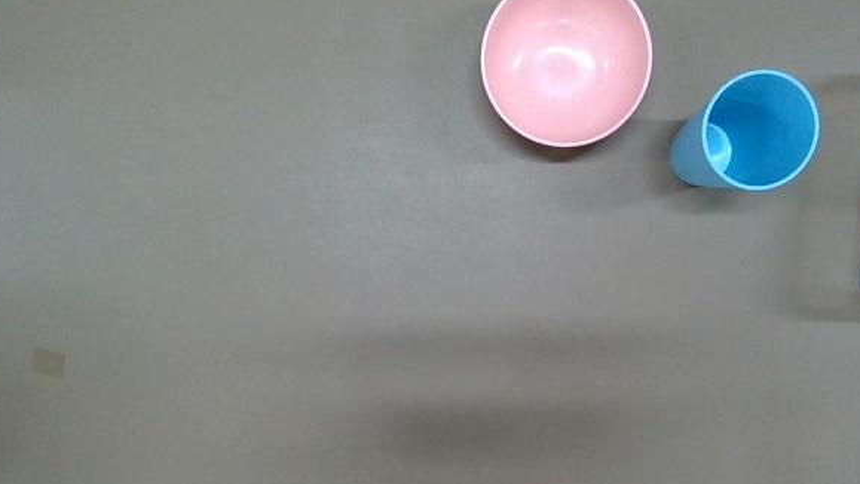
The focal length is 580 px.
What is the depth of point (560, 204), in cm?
51.9
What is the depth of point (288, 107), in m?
0.51
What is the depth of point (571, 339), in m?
0.53
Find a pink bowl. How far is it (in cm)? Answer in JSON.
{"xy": [566, 40], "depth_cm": 48.3}
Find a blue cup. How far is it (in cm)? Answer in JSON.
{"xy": [752, 138], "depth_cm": 47.5}
